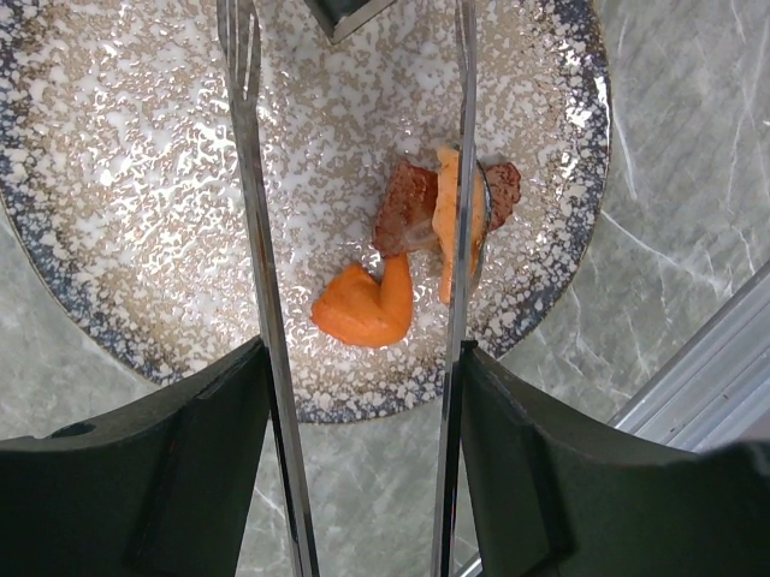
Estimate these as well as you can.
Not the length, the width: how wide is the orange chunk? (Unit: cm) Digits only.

5.2

